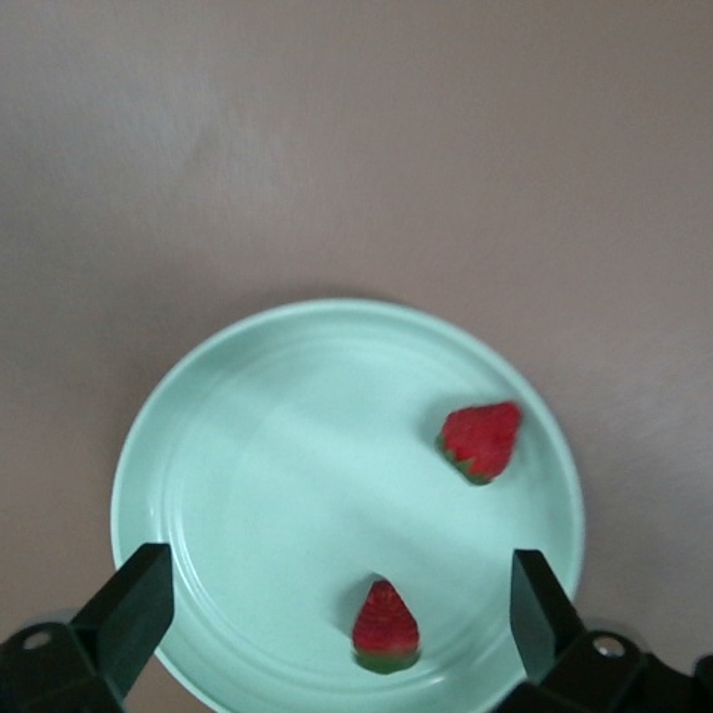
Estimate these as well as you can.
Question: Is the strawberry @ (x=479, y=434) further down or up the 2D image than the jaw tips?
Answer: In the 2D image, the strawberry @ (x=479, y=434) appears further up.

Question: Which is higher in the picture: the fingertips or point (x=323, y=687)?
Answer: In the picture, the fingertips appear higher than point (x=323, y=687).

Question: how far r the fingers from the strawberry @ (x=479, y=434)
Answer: 4 inches.

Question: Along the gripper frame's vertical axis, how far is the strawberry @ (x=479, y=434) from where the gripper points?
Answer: You'd move 1 inch up.

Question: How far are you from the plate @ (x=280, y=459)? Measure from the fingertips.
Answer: Estimated at 4 inches.

